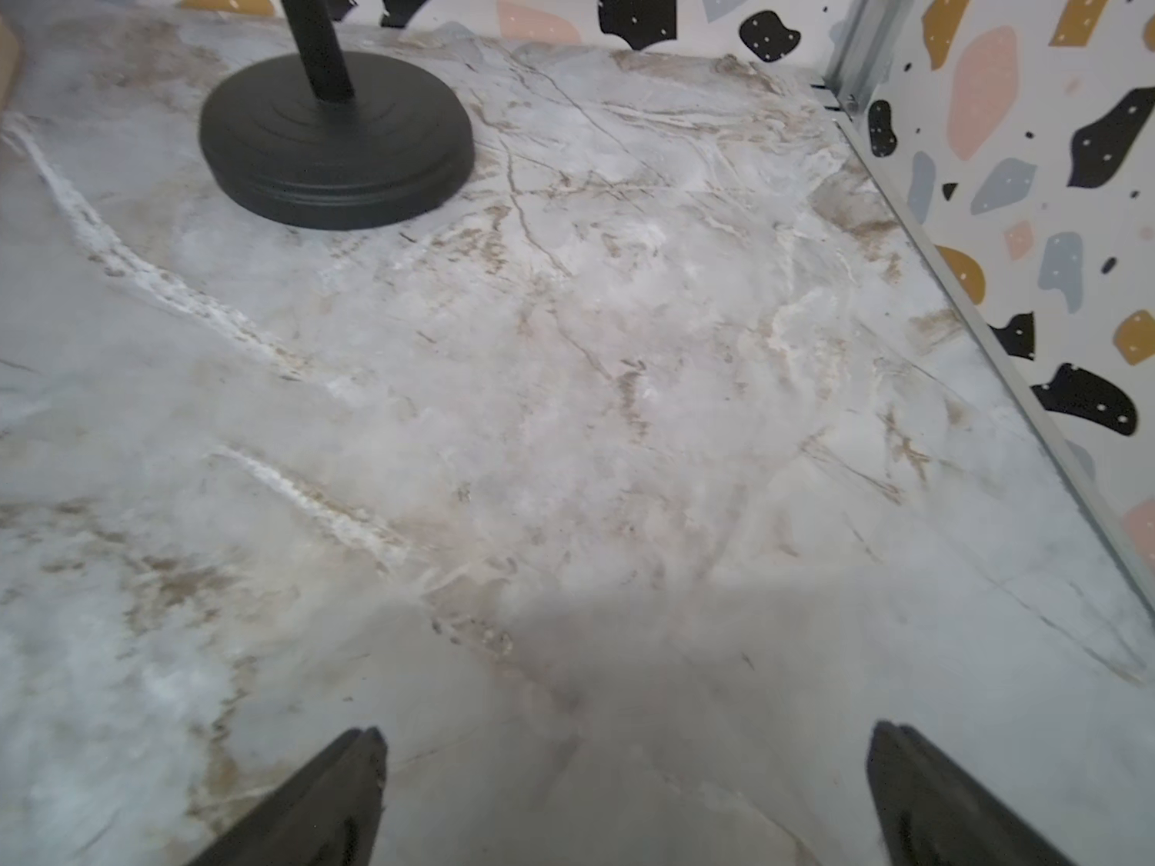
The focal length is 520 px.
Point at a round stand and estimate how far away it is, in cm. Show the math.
Location: (334, 134)
Edges: (240, 70), (432, 209)
Span in pixels = √((432 - 240)² + (209 - 70)²) = 237 px
Real span ≈ 10.5 cm
Distance = focal length · real span / span in pixels = 520 · 10.5 / 237 = 23.0 cm
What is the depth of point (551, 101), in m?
0.284
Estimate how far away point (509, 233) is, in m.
0.224
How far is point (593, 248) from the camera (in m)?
0.227
